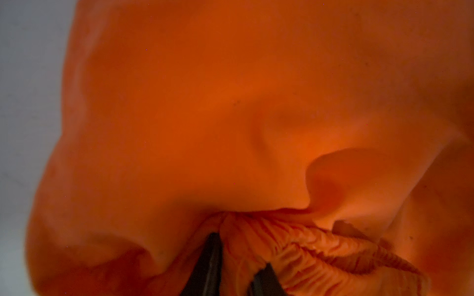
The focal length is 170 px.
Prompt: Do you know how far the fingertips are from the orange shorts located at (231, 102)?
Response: 7.1 cm

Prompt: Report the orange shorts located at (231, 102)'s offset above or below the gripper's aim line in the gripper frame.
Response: 7.0 cm up

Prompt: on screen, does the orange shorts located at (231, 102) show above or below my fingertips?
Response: above

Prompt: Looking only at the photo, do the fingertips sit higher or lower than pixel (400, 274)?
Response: higher

